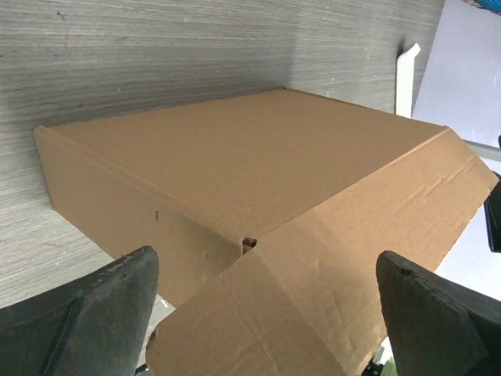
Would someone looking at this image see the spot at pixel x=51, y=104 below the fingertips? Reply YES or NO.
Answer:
NO
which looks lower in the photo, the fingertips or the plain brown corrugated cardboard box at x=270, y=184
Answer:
the fingertips
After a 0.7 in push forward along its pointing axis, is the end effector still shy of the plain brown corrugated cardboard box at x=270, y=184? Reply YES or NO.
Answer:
YES
